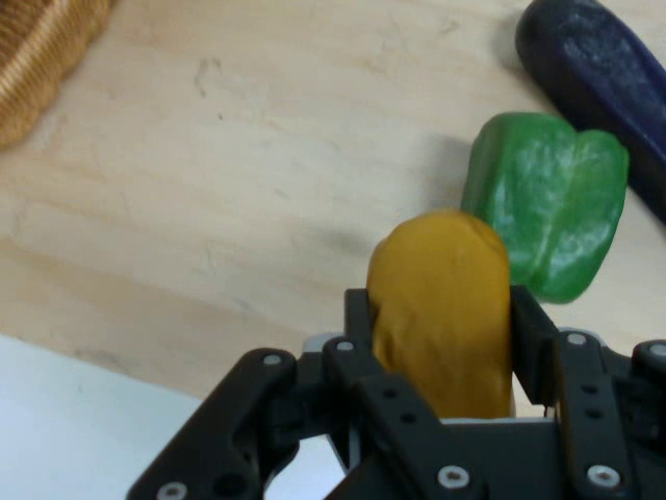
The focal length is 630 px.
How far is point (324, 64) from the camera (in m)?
0.335
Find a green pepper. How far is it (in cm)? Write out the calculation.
Location: (546, 203)
Edges: (466, 183), (615, 229)
Apparent size = √((615 - 466)² + (229 - 183)²) = 156 px
Actual size ≈ 6.7 cm
Depth = focal length · actual size / apparent size = 630 · 6.7 / 156 = 27.1 cm
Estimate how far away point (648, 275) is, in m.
0.319
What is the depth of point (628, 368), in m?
0.148
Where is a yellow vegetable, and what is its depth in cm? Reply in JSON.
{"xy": [442, 306], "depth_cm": 17.6}
